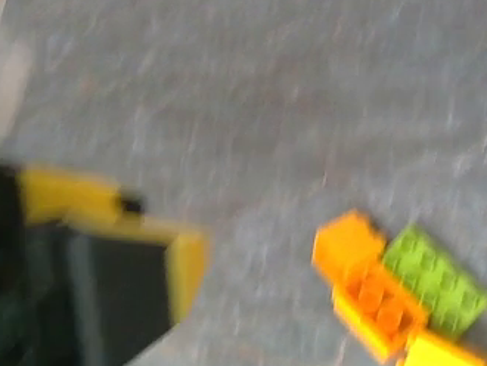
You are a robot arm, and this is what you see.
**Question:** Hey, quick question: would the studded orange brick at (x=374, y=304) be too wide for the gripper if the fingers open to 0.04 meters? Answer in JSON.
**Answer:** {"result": true}

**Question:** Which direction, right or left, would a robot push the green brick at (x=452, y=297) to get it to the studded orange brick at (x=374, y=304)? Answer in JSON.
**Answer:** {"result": "left"}

